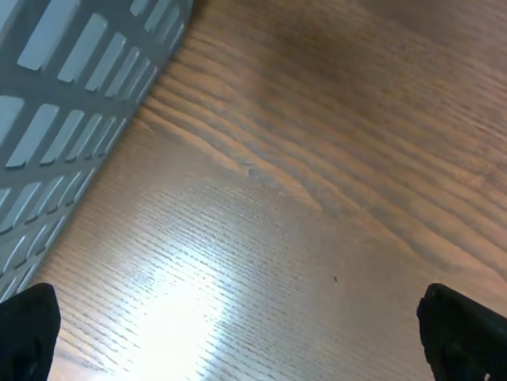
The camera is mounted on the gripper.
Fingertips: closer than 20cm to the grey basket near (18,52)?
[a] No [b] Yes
[b]
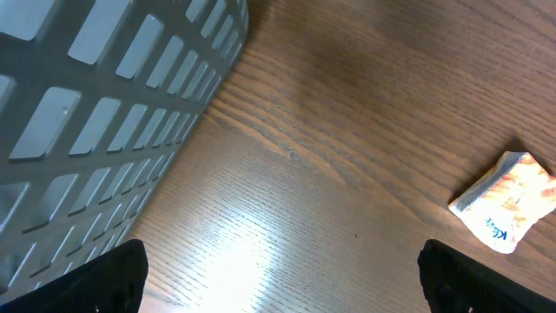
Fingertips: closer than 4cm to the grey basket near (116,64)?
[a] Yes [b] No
[b]
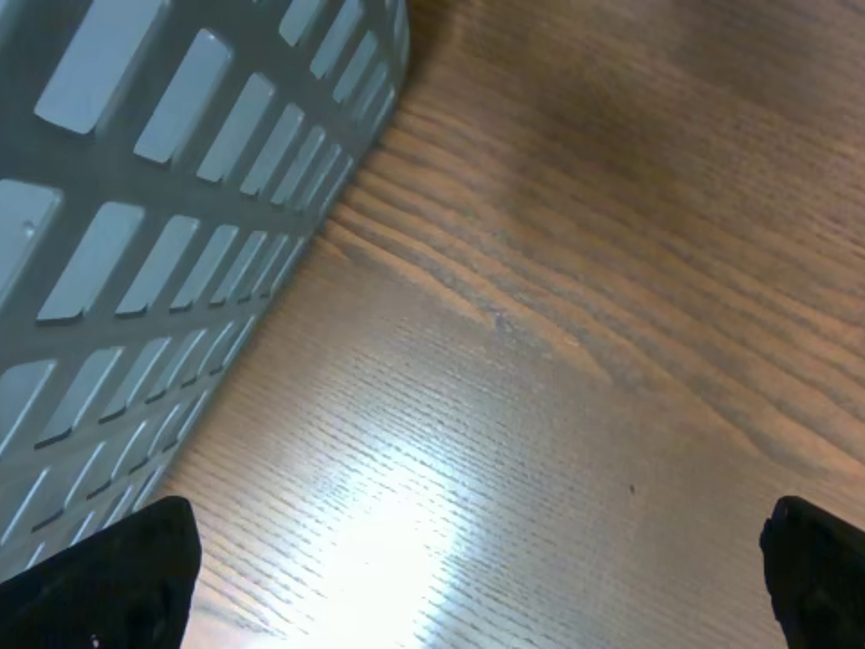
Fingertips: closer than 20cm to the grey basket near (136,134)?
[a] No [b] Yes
[b]
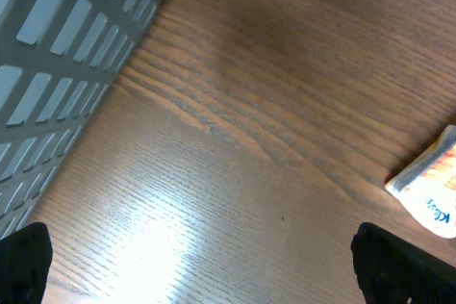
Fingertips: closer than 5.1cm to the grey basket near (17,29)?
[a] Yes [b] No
[b]
